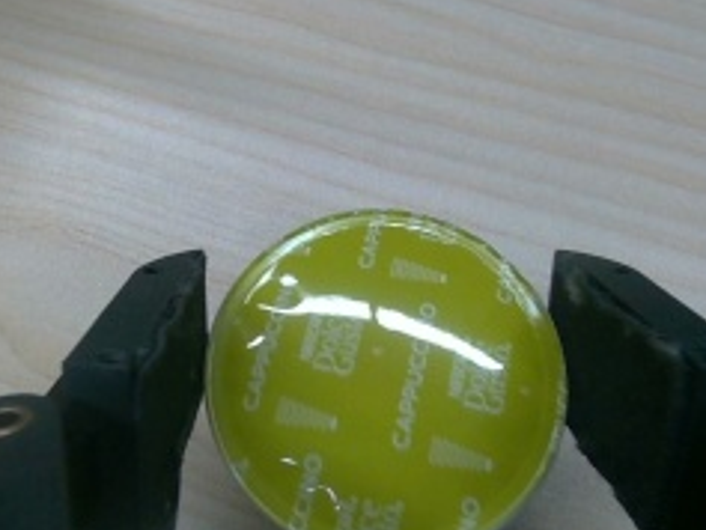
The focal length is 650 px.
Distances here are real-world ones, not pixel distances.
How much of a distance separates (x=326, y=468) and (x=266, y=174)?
89 millimetres

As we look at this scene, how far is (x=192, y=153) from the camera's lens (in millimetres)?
151

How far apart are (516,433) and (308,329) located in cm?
2.8

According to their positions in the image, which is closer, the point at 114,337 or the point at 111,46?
the point at 114,337

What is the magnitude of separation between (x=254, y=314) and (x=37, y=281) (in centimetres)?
7.7

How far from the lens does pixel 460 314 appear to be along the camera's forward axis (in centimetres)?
8.4

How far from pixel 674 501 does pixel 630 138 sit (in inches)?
4.27

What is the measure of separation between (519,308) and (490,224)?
65 millimetres

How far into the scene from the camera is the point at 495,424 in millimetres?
78

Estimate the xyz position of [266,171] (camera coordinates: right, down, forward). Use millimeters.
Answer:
(-20, -22, 150)

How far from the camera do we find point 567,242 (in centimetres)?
14.6

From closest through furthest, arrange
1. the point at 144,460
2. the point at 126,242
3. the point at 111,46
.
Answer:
the point at 144,460 → the point at 126,242 → the point at 111,46

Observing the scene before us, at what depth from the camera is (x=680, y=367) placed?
69 millimetres

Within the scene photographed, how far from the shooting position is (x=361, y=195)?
0.488 feet

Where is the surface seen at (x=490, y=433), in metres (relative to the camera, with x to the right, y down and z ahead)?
(0.016, 0.020, 0.078)

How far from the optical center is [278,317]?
3.26 inches

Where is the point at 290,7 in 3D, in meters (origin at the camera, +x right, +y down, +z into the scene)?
(-0.017, -0.069, 0.171)

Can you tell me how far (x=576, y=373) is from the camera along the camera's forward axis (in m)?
0.089

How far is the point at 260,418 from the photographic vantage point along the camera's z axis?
0.077m

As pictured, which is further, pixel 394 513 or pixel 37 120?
pixel 37 120

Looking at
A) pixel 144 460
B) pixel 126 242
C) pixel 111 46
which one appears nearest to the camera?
pixel 144 460

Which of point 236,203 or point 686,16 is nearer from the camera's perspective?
point 236,203

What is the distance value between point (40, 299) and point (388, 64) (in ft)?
0.329
